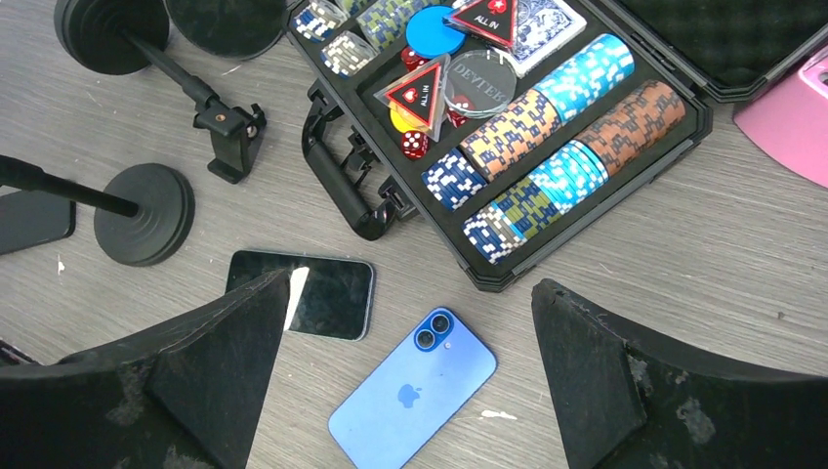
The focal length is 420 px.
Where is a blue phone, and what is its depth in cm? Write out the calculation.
Location: (438, 366)
Edge pixels: (380, 365), (441, 425)
Apparent span = √((441 - 380)² + (425 - 365)²) = 86 px
Physical span ≈ 7.0 cm
Distance = focal length · physical span / apparent span = 420 · 7.0 / 86 = 34.2 cm
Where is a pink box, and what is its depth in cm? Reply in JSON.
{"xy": [783, 121], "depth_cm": 30.3}
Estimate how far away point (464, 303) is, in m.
0.362
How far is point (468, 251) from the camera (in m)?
0.315
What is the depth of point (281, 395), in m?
0.383
